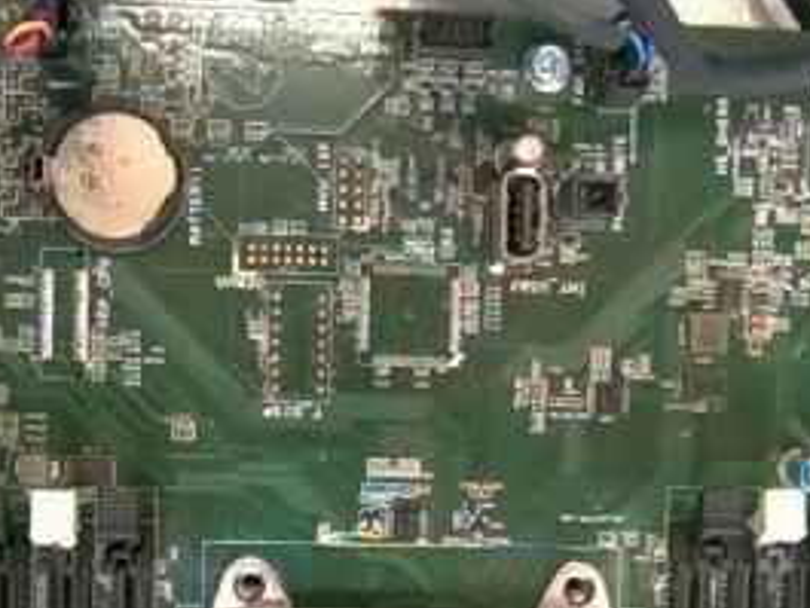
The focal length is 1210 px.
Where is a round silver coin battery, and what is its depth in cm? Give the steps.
Position in the image: (111, 181)
Endpoints: (75, 122), (150, 227)
Size in pixels = √((150 − 75)² + (227 − 122)²) = 129 px
Actual size ≈ 2.1 cm
Distance = focal length × actual size / size in pixels = 1210 × 2.1 / 129 = 19.7 cm
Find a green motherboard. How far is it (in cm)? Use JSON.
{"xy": [349, 343], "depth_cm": 20.6}
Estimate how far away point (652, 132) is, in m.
0.21
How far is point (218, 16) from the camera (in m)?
0.20
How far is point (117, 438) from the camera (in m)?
0.20
